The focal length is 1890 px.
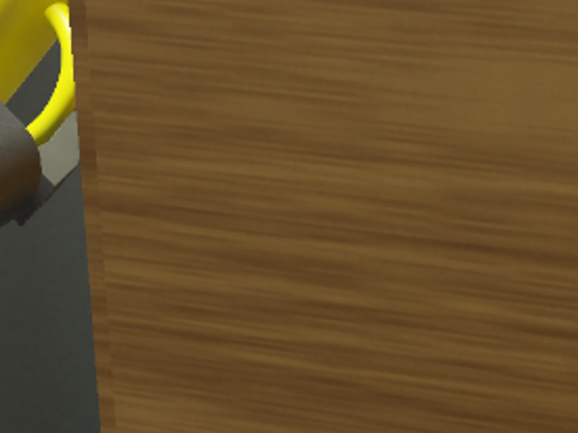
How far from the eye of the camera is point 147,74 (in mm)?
455

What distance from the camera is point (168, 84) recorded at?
17.93 inches

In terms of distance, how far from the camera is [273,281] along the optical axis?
477mm

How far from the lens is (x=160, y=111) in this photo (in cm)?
46.0
